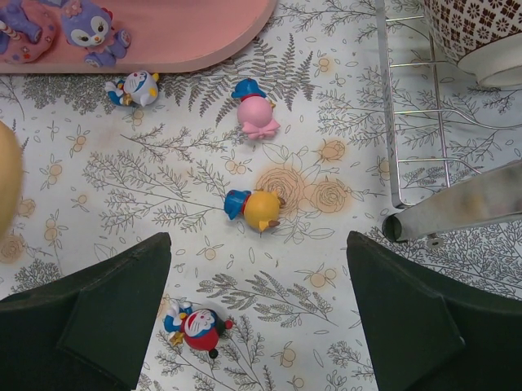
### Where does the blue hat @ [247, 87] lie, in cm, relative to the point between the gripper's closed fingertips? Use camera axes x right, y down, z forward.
[-1.0, -11.2, 11.8]

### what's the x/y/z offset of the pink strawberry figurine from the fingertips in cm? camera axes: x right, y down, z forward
[-0.2, -9.1, 10.9]

